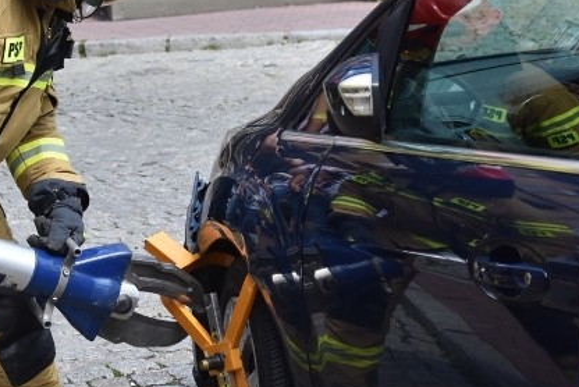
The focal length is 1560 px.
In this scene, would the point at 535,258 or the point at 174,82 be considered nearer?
the point at 535,258

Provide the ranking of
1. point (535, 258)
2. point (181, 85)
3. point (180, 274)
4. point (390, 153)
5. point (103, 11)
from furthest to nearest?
point (103, 11) > point (181, 85) > point (180, 274) > point (390, 153) > point (535, 258)

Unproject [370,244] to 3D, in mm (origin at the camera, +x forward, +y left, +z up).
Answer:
(3176, -166, -104)

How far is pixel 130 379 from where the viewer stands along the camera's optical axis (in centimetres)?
533

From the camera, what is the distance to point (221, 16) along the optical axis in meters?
14.8

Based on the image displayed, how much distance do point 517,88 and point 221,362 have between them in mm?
1316

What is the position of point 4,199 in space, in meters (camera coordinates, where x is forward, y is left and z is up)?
(8.08, 1.48, -0.03)

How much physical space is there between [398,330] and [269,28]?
10.7 m

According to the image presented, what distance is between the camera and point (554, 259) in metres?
2.56

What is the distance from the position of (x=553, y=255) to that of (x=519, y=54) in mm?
663

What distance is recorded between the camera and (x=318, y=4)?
15.2m

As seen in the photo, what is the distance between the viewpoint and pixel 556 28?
3.04m

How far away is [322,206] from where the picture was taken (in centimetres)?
342

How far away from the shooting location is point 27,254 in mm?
3806

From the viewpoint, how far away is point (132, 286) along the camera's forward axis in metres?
4.00

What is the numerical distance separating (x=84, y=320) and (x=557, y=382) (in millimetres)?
1702

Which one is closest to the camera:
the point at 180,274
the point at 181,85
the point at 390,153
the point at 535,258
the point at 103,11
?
the point at 535,258

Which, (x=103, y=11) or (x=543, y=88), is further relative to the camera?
(x=103, y=11)

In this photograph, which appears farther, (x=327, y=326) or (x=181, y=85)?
(x=181, y=85)

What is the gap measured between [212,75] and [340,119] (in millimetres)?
8496

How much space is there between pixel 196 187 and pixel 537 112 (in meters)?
1.68

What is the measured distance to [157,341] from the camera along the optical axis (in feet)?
13.8

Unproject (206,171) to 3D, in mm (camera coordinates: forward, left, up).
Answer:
(8483, 451, 117)
